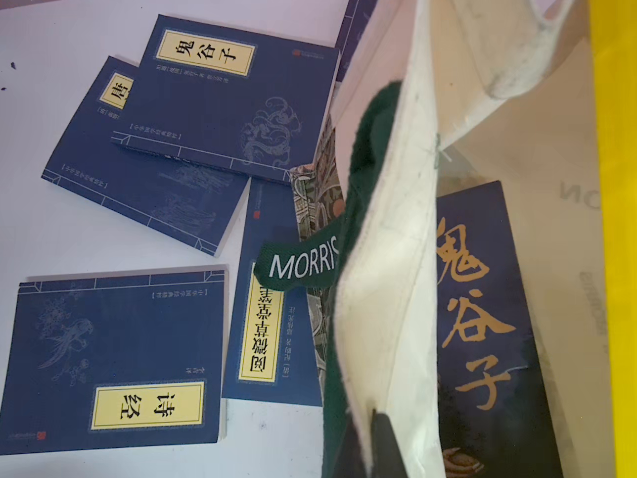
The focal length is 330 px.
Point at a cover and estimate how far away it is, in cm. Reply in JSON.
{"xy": [116, 353], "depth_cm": 28.9}
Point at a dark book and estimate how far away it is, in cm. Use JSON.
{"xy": [498, 442], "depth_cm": 22.6}
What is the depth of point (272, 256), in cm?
27.9
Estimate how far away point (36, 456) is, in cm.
27.9
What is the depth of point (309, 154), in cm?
29.7
